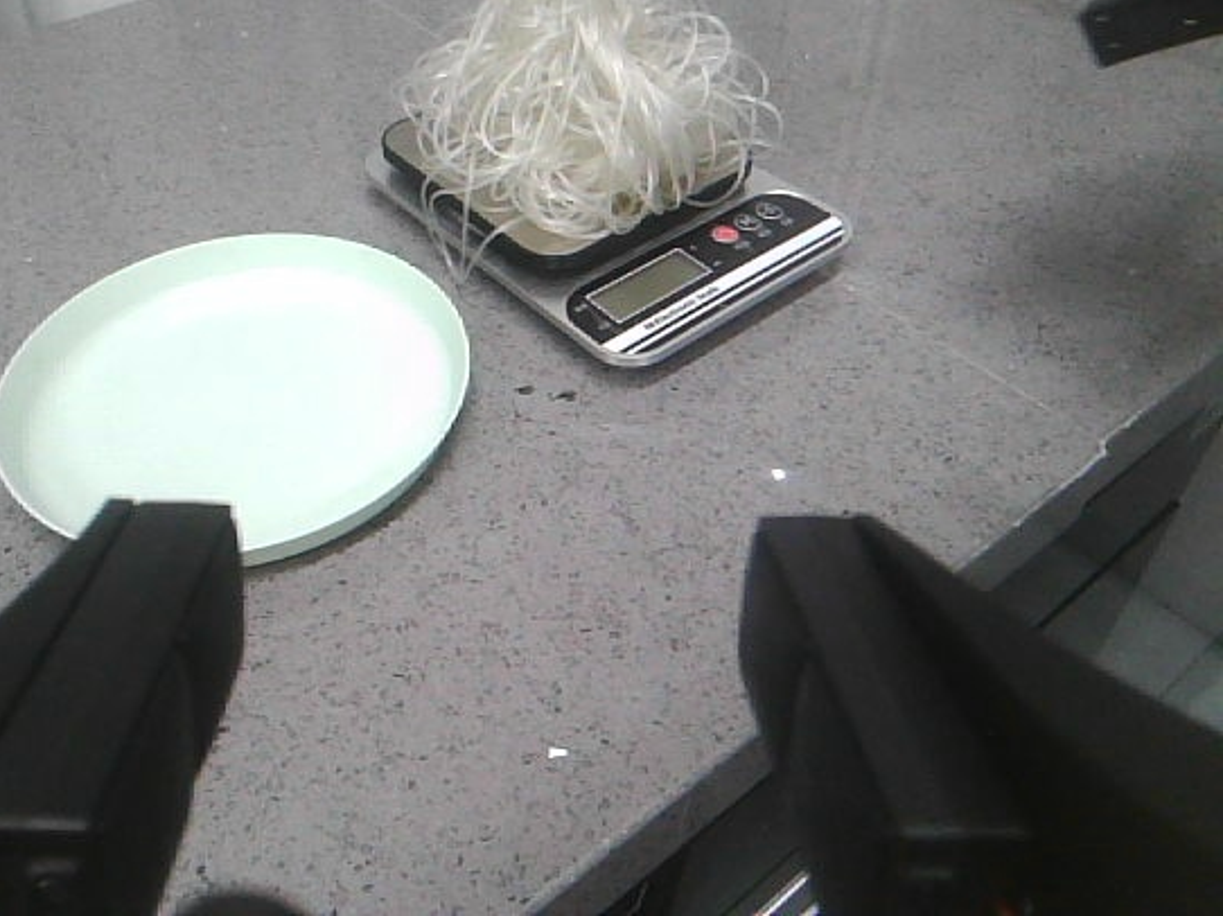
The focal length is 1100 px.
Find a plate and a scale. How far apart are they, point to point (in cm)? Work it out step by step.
Plate: at (278, 375), depth ≈ 45.4 cm
Scale: at (639, 294), depth ≈ 46.2 cm
Offset in the image plane ≈ 15.3 cm
Depth offset = 46.2 - 45.4 = 0.8 cm
Distance = √(offset in the image plane² + depth offset²) = √(15.3² + 0.8²) = 15.3 cm
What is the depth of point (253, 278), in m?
0.498
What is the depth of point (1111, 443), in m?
0.420
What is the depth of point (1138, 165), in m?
0.564
